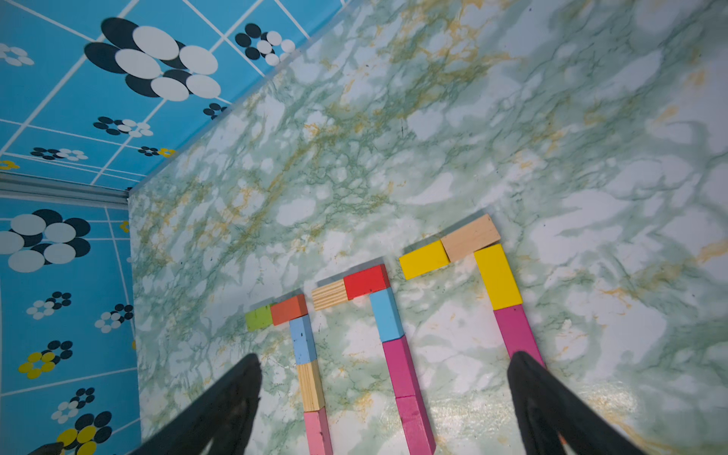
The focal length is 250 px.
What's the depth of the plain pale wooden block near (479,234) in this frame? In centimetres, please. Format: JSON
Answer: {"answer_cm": 28.0}
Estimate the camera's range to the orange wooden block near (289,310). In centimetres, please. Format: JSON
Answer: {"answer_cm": 38.3}
